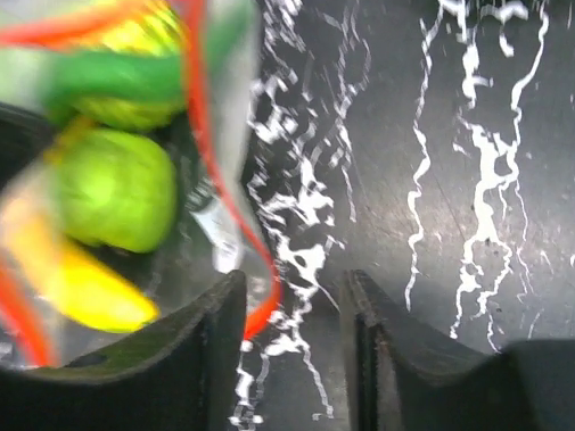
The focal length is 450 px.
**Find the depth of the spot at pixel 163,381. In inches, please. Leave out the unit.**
2.5

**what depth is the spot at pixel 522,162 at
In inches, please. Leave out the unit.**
9.1

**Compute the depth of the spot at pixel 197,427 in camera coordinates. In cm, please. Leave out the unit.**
8.1

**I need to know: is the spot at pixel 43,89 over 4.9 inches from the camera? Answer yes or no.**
yes

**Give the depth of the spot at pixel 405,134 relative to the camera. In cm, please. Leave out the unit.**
25.2

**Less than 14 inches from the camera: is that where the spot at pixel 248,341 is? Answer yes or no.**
yes

